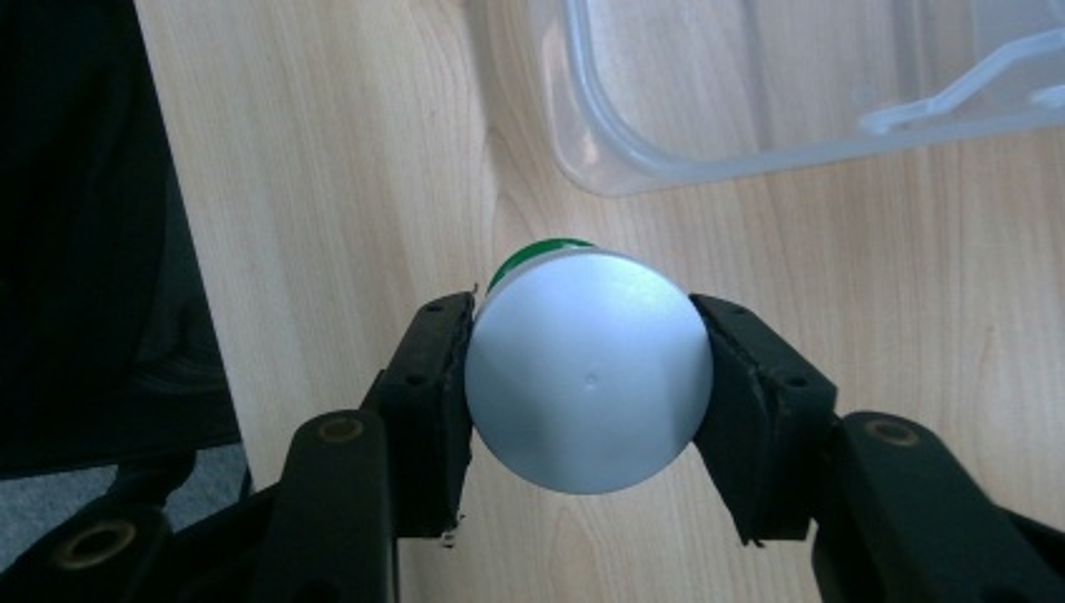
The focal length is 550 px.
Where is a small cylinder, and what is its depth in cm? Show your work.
Pixel: (583, 370)
Edges: (471, 344), (705, 402)
Size in pixels = √((705 - 471)² + (402 - 344)²) = 241 px
Real size ≈ 3.9 cm
Depth = focal length · real size / size in pixels = 550 · 3.9 / 241 = 8.9 cm
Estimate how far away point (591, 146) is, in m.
0.241
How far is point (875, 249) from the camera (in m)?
0.258
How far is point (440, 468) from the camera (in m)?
0.074
